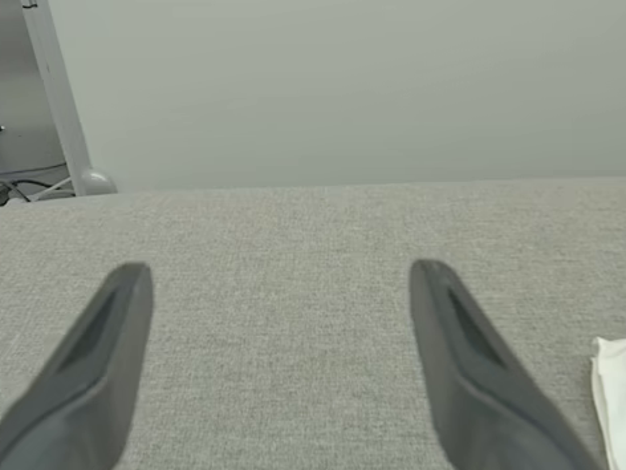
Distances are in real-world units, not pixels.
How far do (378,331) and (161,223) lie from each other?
14.7 cm

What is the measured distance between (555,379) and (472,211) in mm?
130

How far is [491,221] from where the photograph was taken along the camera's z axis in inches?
13.55

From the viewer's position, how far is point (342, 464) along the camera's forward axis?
215 millimetres

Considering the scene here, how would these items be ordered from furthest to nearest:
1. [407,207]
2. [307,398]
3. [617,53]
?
[617,53], [407,207], [307,398]

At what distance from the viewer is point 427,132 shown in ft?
1.960

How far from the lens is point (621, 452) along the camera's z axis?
216mm

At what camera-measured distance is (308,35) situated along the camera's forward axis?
1.826 feet

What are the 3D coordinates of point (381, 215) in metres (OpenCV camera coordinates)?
(0.036, -0.010, 0.352)

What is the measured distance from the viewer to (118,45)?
574 millimetres

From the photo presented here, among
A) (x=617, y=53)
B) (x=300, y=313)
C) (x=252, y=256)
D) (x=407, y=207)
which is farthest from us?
(x=617, y=53)

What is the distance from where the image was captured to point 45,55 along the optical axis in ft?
1.907

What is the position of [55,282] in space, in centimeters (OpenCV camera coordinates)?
(-12.8, 2.3, 31.1)

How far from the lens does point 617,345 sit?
9.97 inches

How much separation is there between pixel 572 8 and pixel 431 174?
17.9 centimetres

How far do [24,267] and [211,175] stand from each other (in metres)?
0.326

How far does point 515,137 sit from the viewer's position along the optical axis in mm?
595

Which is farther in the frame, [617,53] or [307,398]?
[617,53]

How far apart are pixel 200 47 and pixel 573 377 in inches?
17.21

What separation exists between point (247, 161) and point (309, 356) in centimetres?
39.5

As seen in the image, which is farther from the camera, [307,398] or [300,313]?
[300,313]

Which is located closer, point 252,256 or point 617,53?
point 252,256

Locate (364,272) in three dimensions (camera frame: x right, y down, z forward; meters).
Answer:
(0.024, 0.018, 0.308)
